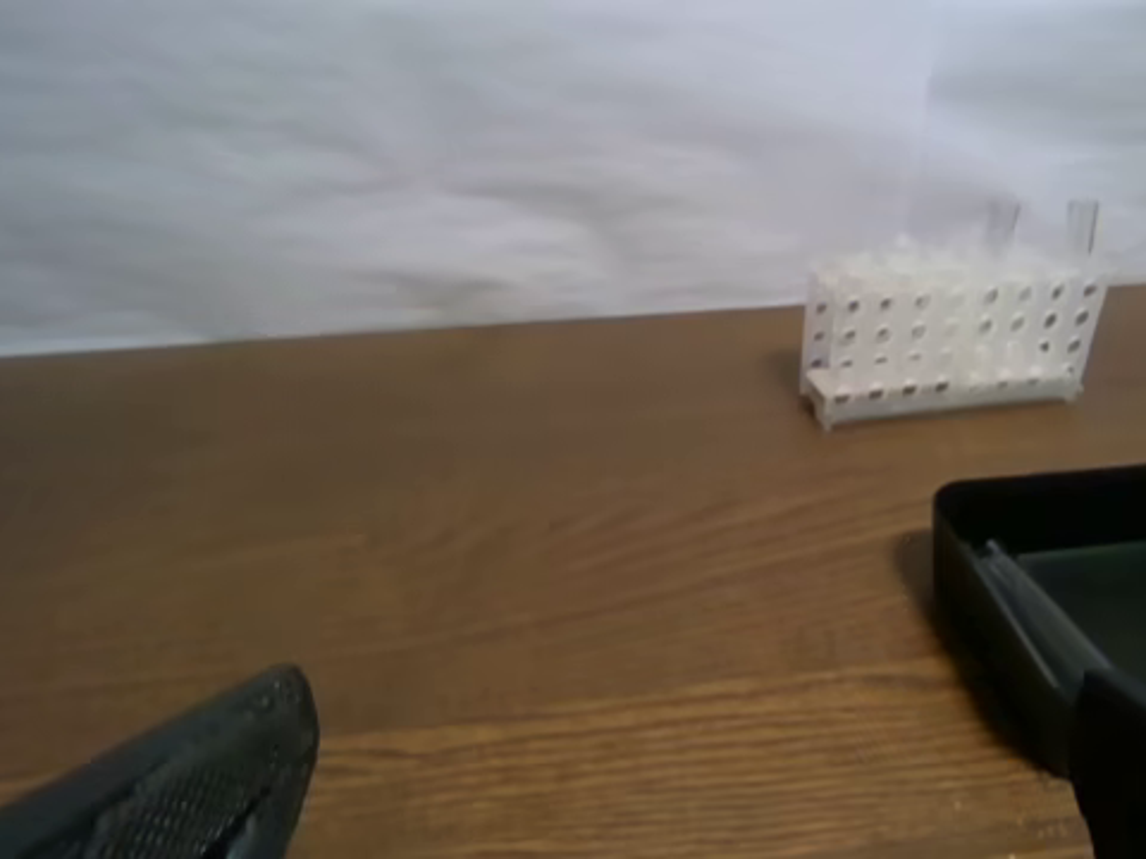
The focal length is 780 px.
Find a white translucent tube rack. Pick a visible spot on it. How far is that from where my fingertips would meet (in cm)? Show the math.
Where the fingertips would meet: pixel (687, 718), depth ≈ 9.6 cm
White translucent tube rack: pixel (944, 325), depth ≈ 45.8 cm
Forward = object depth − fingertip depth = 45.8 − 9.6 = 36.2 cm
Right of the fingertips ≈ 15.3 cm
Down from the fingertips ≈ -9.9 cm
Distance = √(forward² + right² + down²) = √(36.2² + 15.3² + (-9.9)²) = 40.5 cm
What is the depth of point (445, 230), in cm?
57.7
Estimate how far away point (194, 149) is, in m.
0.52
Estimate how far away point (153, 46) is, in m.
0.49
